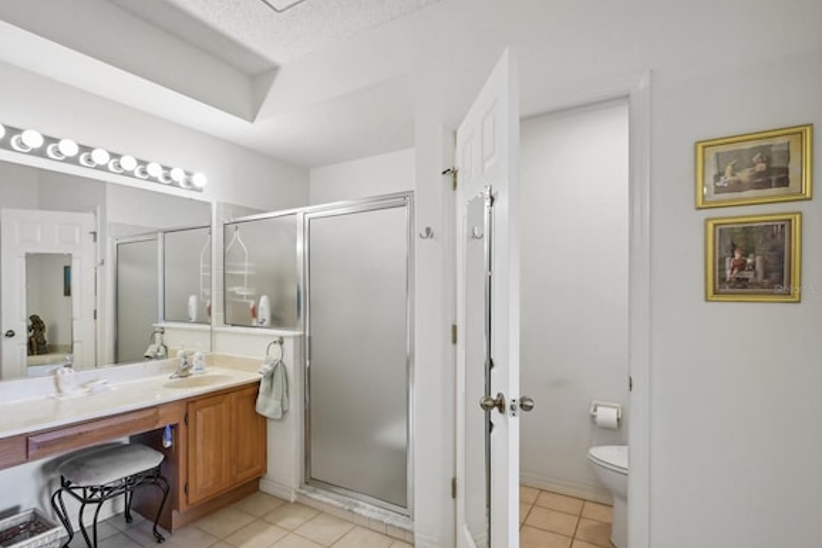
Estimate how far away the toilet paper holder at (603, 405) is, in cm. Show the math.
Opposite edges: (589, 413), (622, 413)
Physical span ≈ 20.3 cm
Span in pixels = 622 - 589 = 33 px
Focal length ≈ 410 px
Distance from the camera = focal length × physical span / span in pixels = 410 × 20.3 / 33 = 252.2 cm
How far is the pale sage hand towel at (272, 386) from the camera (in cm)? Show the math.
Opposite edges: (273, 359), (272, 419)
Physical span ≈ 37.7 cm
Span in pixels = √((273 - 272)² + (419 - 359)²) = 60 px
Distance from the camera = focal length × physical span / span in pixels = 410 × 37.7 / 60 = 257.6 cm
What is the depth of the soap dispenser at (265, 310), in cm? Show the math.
Opposite edges: (264, 294), (264, 326)
Physical span ≈ 22.3 cm
Span in pixels = 326 - 294 = 32 px
Distance from the camera = focal length × physical span / span in pixels = 410 × 22.3 / 32 = 285.7 cm
